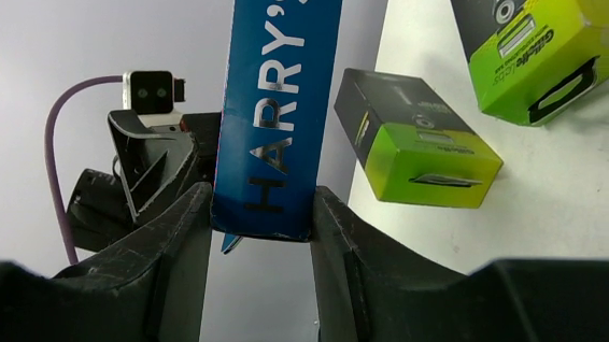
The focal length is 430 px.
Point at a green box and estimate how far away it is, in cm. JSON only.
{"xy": [419, 152], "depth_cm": 34.9}
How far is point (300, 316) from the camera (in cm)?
79.6
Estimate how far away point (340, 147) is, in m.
0.726
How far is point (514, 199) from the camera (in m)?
0.342
